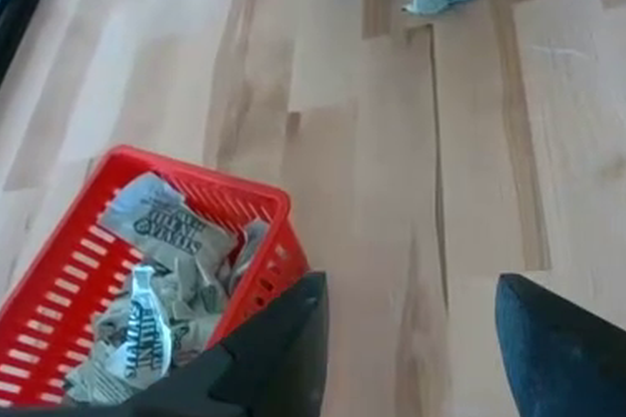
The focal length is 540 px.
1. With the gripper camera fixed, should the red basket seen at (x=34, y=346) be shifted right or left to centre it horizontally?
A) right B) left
A) right
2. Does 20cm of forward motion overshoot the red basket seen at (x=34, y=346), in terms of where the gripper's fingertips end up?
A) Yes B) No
A) Yes
